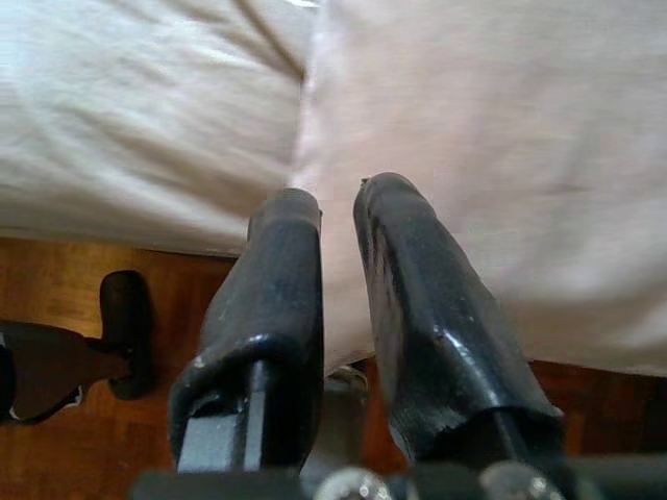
> Say which is nearer to the lens: the surface at (124, 181) or the surface at (364, 183).
the surface at (364, 183)
> At what distance from the camera does the surface at (120, 200) appear? No need to be exact.
22 cm
> Let me know the depth of the surface at (117, 41). No need to be exact.
21 cm
